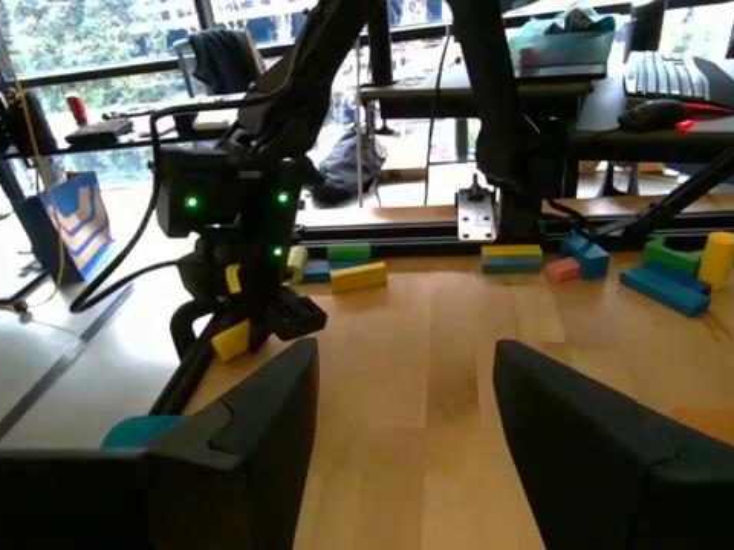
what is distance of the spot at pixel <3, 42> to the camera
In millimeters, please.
2806 millimeters
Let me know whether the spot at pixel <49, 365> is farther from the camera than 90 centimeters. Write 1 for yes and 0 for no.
1
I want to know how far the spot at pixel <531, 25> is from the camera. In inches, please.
39.1 inches
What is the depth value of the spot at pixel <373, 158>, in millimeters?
3157 millimeters
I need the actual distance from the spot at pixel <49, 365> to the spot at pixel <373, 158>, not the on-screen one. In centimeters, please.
211.3 centimeters
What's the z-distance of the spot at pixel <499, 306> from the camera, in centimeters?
58.7 centimeters
